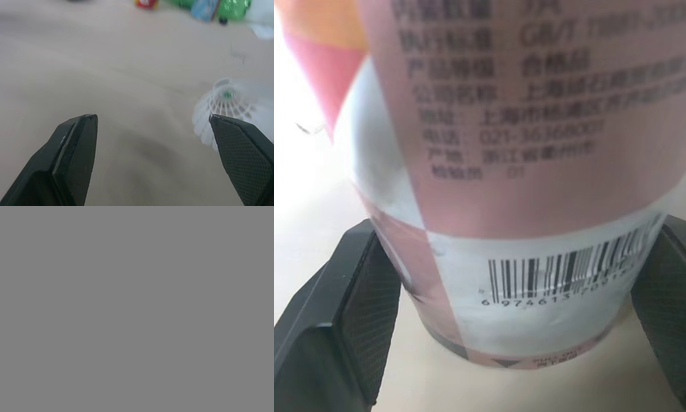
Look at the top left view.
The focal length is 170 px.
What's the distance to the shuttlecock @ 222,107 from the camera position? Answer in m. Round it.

0.18 meters

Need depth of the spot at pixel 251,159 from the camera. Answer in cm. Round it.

7 centimeters

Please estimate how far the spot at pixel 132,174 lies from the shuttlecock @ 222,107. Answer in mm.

125 millimeters

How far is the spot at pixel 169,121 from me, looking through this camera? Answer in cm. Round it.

16 centimeters

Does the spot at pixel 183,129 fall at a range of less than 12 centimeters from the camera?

no

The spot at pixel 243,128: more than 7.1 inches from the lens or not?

no

